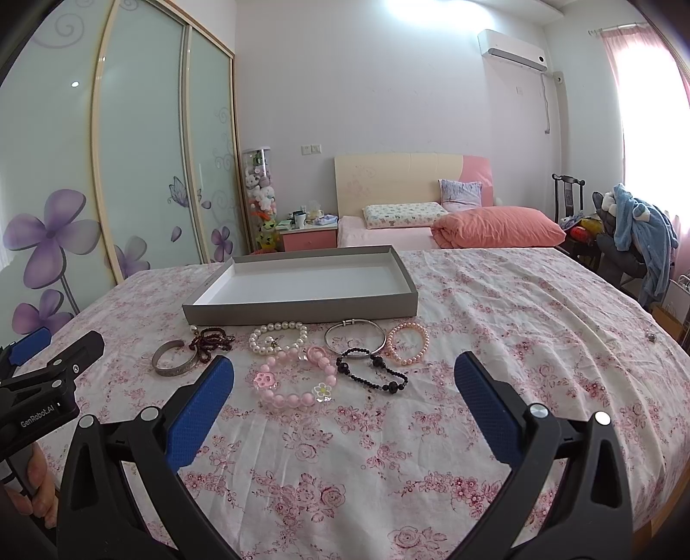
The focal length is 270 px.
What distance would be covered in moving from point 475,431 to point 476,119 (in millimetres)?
2735

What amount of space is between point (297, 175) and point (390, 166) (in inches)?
32.58

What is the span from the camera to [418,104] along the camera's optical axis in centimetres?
197.4

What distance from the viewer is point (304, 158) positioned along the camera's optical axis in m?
2.188

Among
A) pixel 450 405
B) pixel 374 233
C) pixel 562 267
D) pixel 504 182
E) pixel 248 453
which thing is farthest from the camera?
pixel 504 182

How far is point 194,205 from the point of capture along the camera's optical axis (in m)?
1.488

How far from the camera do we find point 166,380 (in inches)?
9.34

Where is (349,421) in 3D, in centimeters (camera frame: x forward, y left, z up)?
(19.7, -0.4, -11.6)

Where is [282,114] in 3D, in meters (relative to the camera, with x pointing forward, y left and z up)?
(2.021, 0.558, 1.487)

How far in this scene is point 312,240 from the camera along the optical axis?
211.9 centimetres

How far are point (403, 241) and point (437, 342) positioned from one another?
4.595 ft

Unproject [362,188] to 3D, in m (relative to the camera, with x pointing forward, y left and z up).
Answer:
(2.224, -0.159, 0.791)

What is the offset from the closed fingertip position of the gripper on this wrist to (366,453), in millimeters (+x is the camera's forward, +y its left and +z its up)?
(37, -15, -92)

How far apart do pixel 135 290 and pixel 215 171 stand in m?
1.625

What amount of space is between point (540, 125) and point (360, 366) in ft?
10.621

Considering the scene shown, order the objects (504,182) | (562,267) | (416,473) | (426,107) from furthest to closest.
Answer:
1. (504,182)
2. (426,107)
3. (562,267)
4. (416,473)

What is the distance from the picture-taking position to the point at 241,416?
7.94 inches

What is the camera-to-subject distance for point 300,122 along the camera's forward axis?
2.058 metres

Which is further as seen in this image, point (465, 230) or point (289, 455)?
point (465, 230)

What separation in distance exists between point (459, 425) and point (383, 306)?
17.5cm

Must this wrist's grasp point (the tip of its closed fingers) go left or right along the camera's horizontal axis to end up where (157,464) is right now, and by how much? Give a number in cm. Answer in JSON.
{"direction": "left", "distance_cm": 4.7}

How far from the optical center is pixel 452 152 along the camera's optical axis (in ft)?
7.020

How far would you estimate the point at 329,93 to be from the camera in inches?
76.67

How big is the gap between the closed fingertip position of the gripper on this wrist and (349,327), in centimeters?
19.7

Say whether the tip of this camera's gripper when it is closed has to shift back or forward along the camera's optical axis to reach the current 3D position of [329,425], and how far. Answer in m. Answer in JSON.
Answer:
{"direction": "forward", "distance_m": 0.064}

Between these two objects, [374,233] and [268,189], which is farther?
[268,189]

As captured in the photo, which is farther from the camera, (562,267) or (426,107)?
(426,107)
